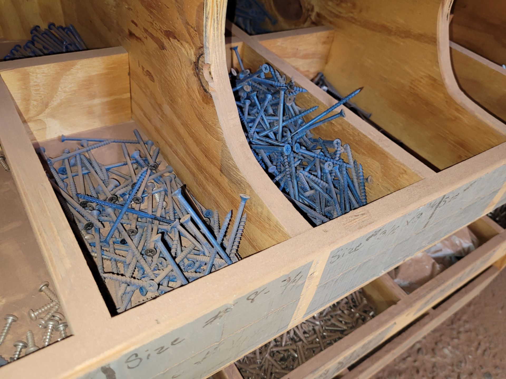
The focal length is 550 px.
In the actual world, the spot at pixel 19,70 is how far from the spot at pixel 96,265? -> about 0.178 m
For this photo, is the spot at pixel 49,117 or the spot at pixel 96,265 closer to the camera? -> the spot at pixel 96,265
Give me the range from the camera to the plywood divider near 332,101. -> about 0.516 m
